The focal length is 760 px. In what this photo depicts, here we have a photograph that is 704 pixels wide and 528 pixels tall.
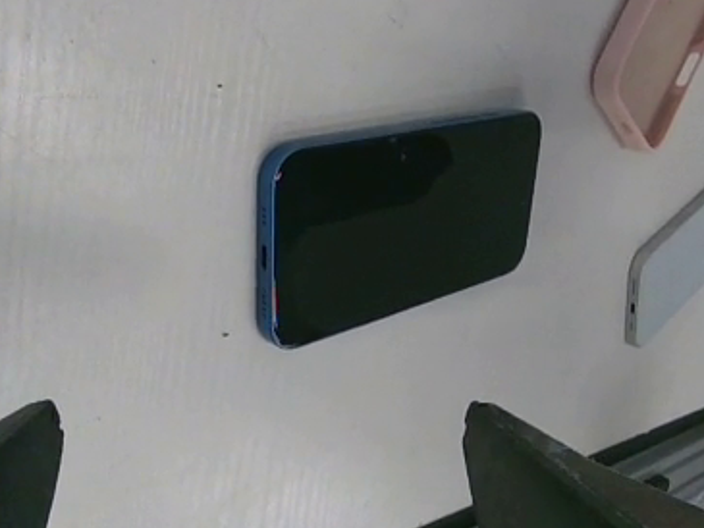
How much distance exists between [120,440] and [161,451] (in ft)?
0.058

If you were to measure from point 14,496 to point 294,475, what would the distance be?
18.6 centimetres

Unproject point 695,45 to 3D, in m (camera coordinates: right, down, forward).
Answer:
(0.176, -0.112, 0.423)

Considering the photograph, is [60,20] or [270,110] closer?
[60,20]

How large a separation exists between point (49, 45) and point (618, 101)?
0.888ft

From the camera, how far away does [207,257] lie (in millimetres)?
229

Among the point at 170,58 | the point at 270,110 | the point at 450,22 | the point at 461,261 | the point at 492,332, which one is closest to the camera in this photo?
the point at 170,58

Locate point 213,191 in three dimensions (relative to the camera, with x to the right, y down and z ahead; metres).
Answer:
(-0.041, -0.021, 0.224)

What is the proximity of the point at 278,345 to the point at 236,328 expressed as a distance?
0.059ft

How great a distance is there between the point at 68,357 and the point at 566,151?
0.255 meters

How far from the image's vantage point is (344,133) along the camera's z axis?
0.255 metres

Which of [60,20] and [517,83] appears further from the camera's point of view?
[517,83]

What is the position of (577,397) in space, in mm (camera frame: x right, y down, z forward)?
(136, 82, 470)

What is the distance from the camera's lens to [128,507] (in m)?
0.234

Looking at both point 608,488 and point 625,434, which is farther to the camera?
point 625,434

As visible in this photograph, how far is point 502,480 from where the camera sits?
0.414 ft

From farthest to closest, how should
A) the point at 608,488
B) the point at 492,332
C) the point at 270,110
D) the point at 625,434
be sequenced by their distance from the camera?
the point at 625,434, the point at 492,332, the point at 270,110, the point at 608,488

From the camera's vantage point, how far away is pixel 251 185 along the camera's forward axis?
234 mm

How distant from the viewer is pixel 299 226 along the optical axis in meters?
0.245

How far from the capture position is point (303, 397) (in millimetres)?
282

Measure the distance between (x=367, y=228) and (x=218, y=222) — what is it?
6.0 centimetres

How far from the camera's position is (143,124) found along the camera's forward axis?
20.1 centimetres

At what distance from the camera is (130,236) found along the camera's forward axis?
0.680ft
